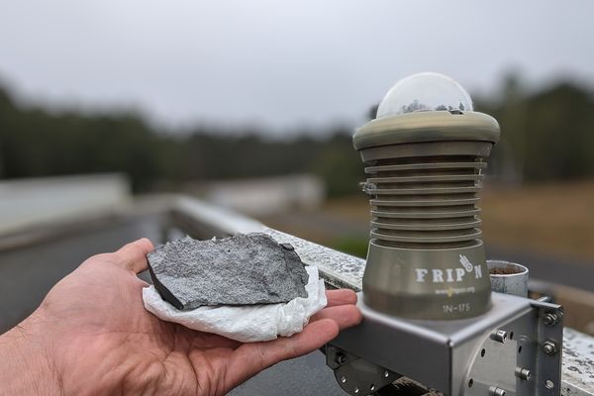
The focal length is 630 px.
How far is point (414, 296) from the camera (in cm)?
49.8
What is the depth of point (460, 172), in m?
0.51
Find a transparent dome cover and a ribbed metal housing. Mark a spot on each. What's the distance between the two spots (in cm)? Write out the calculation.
Transparent dome cover: at (425, 95), depth ≈ 53.9 cm
Ribbed metal housing: at (425, 201), depth ≈ 50.3 cm
Difference across the image ≈ 9.1 cm
Depth difference = 53.9 − 50.3 = 3.6 cm
Straight-line distance = √(difference across the image² + depth difference²) = √(9.1² + 3.6²) = 9.8 cm
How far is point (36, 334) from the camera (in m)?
0.62
